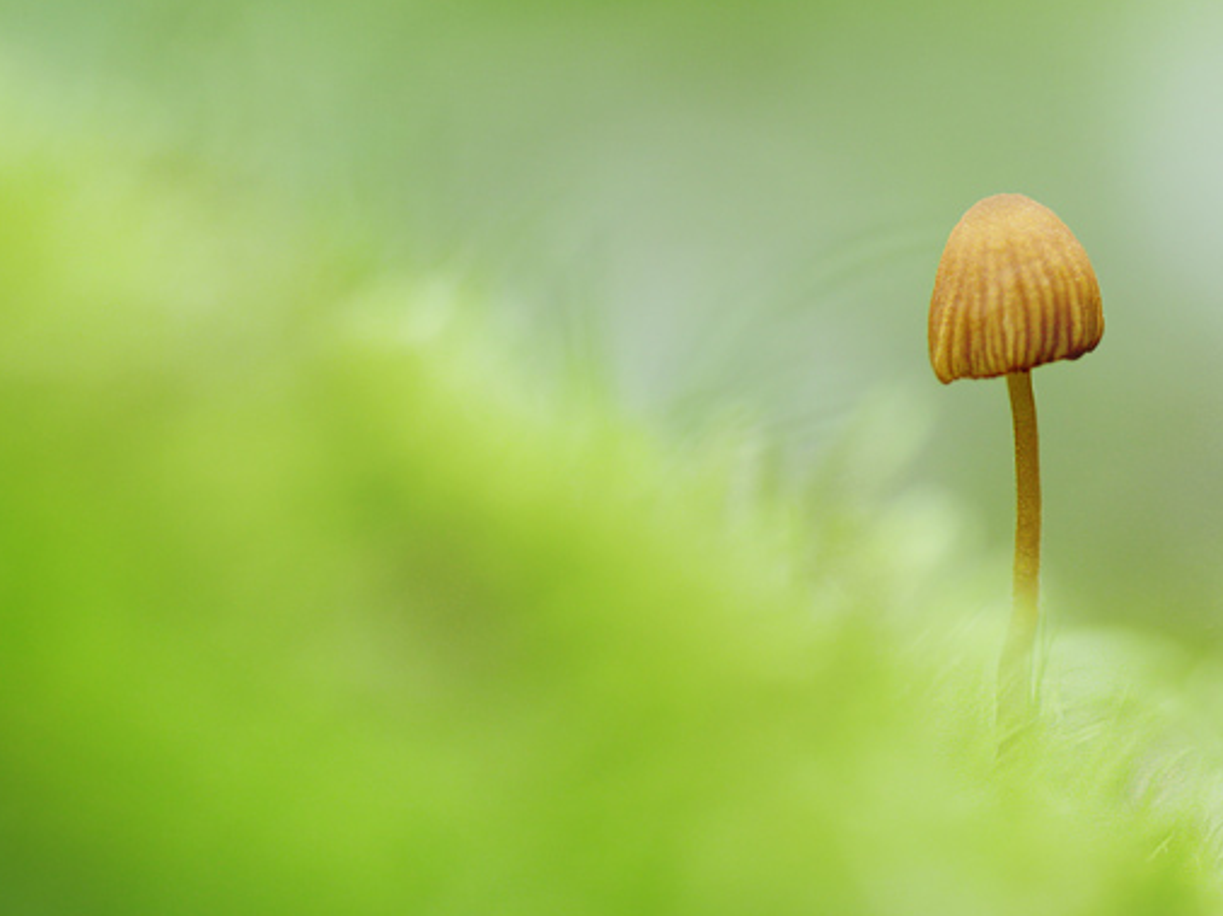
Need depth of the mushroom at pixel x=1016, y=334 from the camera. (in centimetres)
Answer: It's roughly 11.1 cm from the lens.
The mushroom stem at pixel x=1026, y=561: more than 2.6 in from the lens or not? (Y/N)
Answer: Y.
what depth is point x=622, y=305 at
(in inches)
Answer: 4.5 in from the camera.
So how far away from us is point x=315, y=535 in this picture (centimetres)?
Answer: Close to 10.8 cm.
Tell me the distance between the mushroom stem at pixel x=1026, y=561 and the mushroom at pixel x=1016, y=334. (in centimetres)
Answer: Straight line: 1.5 cm.
